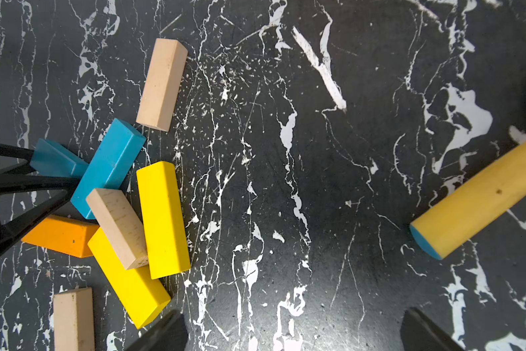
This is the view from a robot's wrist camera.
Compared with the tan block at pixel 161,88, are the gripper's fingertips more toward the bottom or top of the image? The gripper's fingertips are nearer the bottom of the image than the tan block at pixel 161,88.
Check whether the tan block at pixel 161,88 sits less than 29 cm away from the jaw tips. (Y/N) Y
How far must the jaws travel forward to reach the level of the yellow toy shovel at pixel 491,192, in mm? 46 mm ahead.
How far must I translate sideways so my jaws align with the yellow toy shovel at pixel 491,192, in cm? Estimate: 10.5 cm to the right.
